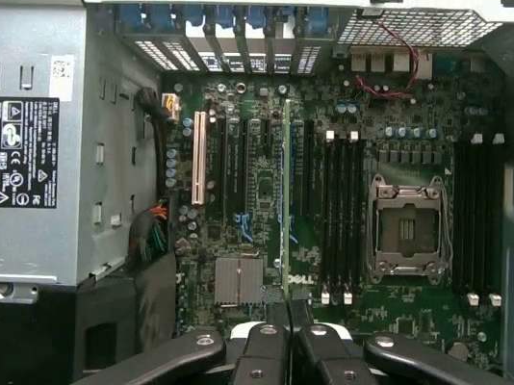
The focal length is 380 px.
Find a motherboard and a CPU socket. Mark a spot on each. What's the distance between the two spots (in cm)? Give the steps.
Motherboard: at (316, 188), depth ~ 36.1 cm
CPU socket: at (407, 243), depth ~ 35.6 cm
Offset across the image ~ 10.0 cm
Depth offset = 36.1 - 35.6 = 0.5 cm
Straight-line distance = sqrt(offset across the image**2 + depth offset**2) = sqrt(10.0**2 + 0.5**2) = 10.0 cm
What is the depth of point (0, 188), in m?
0.218
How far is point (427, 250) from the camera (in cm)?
35.5
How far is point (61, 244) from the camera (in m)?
0.218
